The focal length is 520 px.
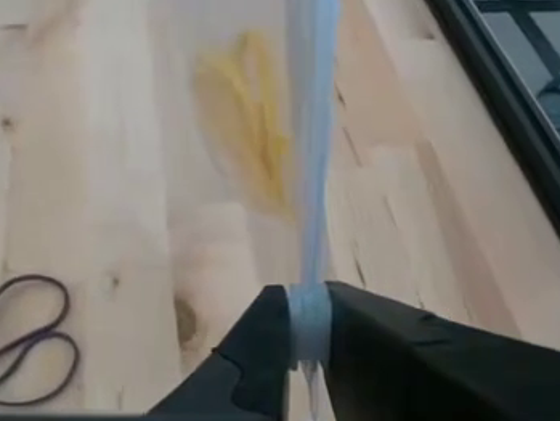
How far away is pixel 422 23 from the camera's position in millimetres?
421

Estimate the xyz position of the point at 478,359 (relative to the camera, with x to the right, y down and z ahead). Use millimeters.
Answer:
(22, 17, 59)

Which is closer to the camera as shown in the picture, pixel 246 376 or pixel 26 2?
pixel 246 376

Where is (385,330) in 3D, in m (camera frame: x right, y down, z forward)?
(0.015, 0.017, 0.073)

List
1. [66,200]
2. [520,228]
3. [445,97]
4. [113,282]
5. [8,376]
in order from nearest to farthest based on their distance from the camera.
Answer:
[8,376], [113,282], [66,200], [520,228], [445,97]

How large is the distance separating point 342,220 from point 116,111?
0.159 meters

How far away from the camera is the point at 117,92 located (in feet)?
1.105

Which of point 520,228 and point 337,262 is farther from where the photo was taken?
point 520,228

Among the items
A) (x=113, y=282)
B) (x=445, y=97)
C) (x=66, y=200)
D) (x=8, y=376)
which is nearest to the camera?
(x=8, y=376)

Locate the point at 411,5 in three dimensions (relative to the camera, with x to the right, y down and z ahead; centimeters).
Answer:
(10.7, -16.8, 43.3)

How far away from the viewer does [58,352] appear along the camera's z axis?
0.783 feet

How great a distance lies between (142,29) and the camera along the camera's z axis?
0.375 m

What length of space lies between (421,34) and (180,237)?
25.9 cm

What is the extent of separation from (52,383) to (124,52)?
9.05 inches

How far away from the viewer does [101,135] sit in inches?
12.41

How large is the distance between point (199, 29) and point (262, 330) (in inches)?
13.43

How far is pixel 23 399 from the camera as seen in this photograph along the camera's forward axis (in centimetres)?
22.5

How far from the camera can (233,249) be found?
11.13 inches

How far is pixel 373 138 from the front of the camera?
0.342m

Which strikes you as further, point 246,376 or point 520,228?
point 520,228

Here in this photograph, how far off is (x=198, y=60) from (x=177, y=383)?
0.224 m

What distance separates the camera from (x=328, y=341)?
0.081 m

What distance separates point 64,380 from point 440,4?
0.386m
